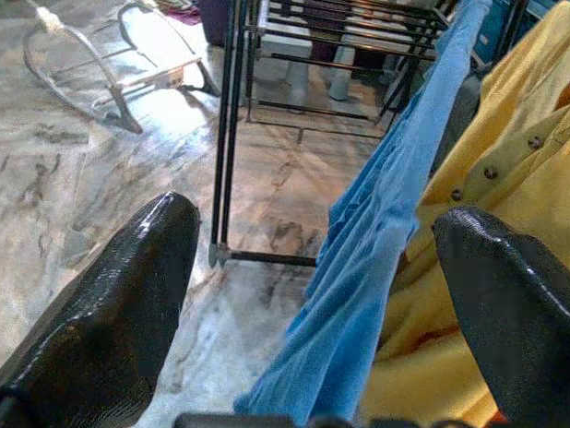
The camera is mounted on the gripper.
What distance is there between the point at 96,269 and the point at 88,131 in centimeters? No need to be exact. Return JSON.
Answer:
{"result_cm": 137}
How far from the point at 148,373 is the point at 266,15 in centimeters? No need to be exact. Return JSON.
Answer:
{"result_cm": 86}
Could you estimate how far the point at 231,264 is from the camera in centimeters? No need to be exact. Return JSON.
Answer:
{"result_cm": 99}
